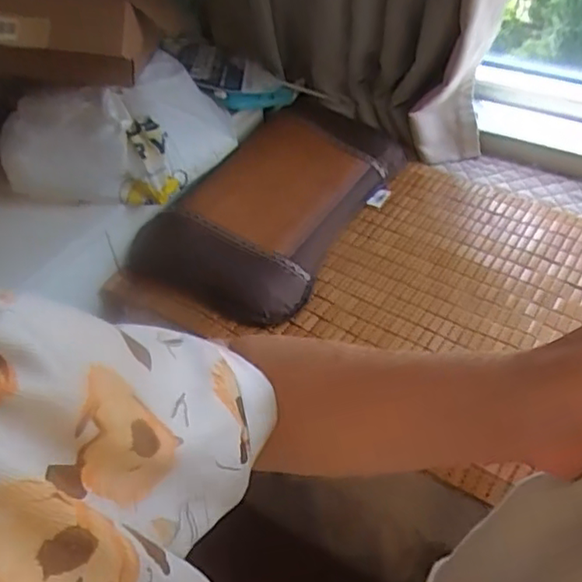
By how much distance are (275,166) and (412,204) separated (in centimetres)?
24.9

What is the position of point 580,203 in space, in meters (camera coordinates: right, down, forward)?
(0.504, -0.152, 1.070)

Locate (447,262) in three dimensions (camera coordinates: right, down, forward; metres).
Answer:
(0.250, -0.045, 0.978)

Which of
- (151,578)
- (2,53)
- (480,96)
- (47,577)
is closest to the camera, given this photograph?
(47,577)

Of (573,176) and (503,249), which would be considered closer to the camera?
(503,249)

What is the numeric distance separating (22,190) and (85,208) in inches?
5.14

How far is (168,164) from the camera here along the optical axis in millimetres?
967

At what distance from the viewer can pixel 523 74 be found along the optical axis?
3.876ft

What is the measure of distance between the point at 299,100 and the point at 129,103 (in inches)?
13.08

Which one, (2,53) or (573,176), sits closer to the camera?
(2,53)

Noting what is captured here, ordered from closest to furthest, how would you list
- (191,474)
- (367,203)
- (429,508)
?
(191,474)
(429,508)
(367,203)

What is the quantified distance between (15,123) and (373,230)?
62.5 centimetres

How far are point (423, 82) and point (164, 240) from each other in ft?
1.88

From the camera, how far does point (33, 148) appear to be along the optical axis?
101.8 cm

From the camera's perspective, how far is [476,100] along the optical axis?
118.6cm

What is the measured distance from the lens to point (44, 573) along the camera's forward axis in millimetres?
212

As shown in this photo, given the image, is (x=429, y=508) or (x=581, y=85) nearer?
(x=429, y=508)

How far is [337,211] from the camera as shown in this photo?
41.45 inches

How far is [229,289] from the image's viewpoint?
3.194 ft

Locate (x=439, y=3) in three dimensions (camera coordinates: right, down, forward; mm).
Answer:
(250, -485, 1036)

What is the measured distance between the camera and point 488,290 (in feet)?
3.18

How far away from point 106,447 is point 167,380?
73 millimetres

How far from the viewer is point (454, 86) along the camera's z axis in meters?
1.10
